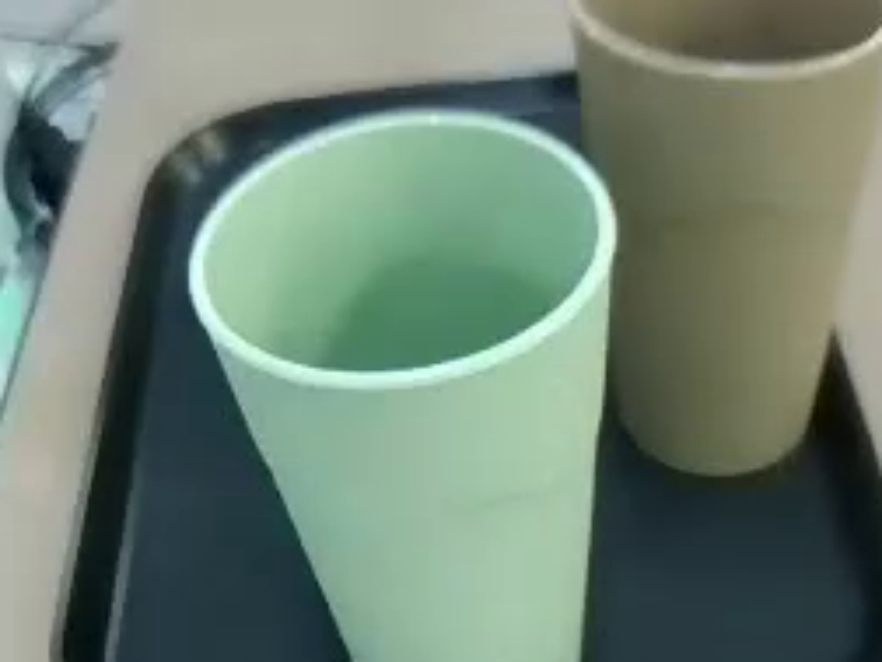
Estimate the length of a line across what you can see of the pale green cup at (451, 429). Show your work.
Real size ≈ 7.7 cm
Opposite edges: (241, 413), (597, 441)
Size in the image = √((597 - 241)² + (441 - 413)²) = 357 px
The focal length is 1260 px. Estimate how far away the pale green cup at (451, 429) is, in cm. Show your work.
Distance from the camera = focal length × real size / size in the image = 1260 × 7.7 / 357 = 27.2 cm
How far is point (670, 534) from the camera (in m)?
0.390
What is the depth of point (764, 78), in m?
0.275
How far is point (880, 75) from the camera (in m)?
0.290
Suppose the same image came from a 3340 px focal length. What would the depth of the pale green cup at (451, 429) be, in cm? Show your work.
Distance from the camera = focal length × real size / size in the image = 3340 × 7.7 / 357 = 72.0 cm
